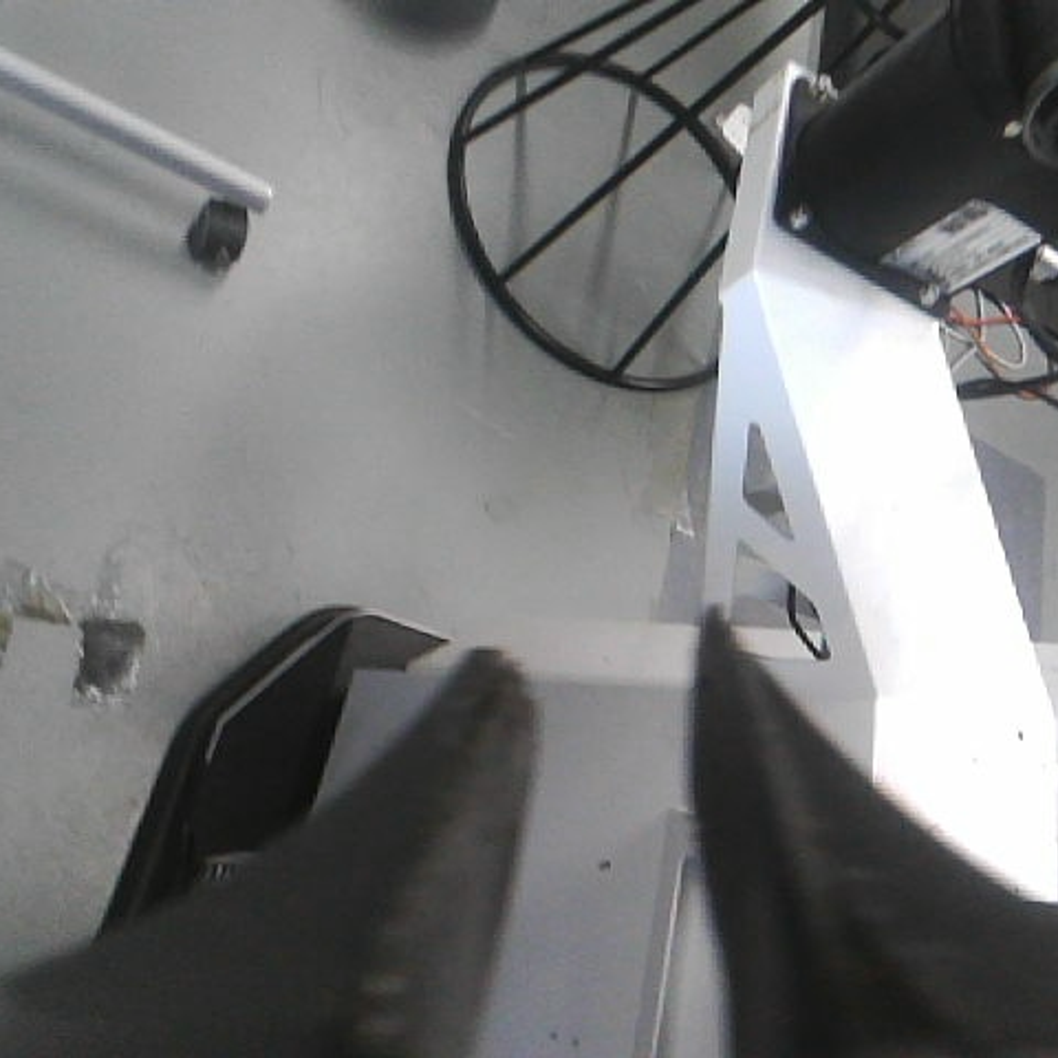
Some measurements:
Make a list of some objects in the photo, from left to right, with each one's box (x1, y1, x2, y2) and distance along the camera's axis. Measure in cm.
1. black caster wheel: [185, 198, 249, 271]; 107.8 cm
2. black wire basket: [447, 0, 824, 392]; 143.3 cm
3. white metal bracket: [705, 66, 1058, 897]; 47.0 cm

